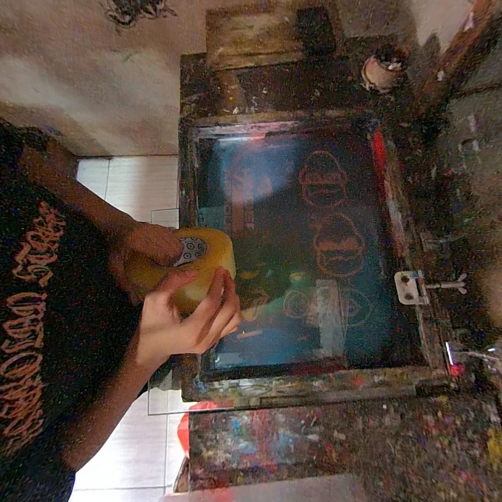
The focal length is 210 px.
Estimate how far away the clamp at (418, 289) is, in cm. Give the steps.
Endpoints: (395, 287), (465, 287)
Physical span ≈ 12.9 cm
Apparent span = 465 − 395 = 70 px
Depth = focal length × physical span / apparent span = 210 × 12.9 / 70 = 38.7 cm
